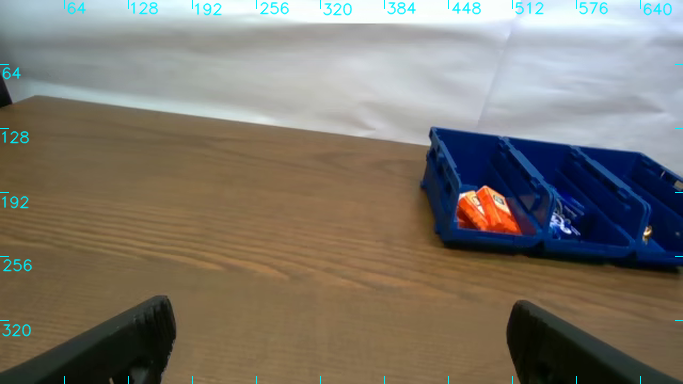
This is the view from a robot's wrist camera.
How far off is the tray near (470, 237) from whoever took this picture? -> 36.1 cm
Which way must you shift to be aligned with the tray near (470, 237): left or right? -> right
